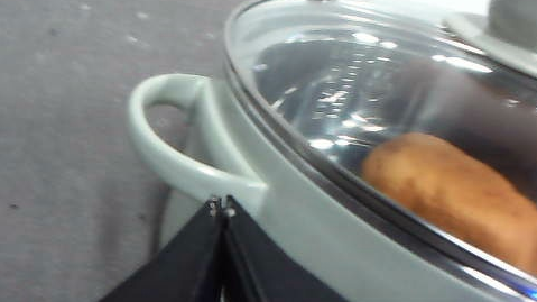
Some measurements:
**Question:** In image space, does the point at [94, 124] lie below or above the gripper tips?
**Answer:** above

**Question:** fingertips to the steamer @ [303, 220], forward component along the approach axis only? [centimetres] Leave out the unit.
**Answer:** 2.2

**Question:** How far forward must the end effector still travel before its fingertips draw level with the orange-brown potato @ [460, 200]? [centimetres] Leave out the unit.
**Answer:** 9.4

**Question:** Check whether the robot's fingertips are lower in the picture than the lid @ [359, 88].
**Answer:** yes

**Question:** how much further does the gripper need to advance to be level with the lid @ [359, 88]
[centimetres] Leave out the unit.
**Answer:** 18.0

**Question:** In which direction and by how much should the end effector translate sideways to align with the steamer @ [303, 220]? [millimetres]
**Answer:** 26 to the right

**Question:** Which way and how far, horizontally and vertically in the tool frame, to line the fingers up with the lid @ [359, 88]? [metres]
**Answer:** 0.084 to the right and 0.025 down

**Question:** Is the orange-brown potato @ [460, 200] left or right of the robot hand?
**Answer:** right

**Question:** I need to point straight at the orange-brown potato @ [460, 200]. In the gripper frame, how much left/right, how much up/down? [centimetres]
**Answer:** 11.1 to the right and 5.1 down

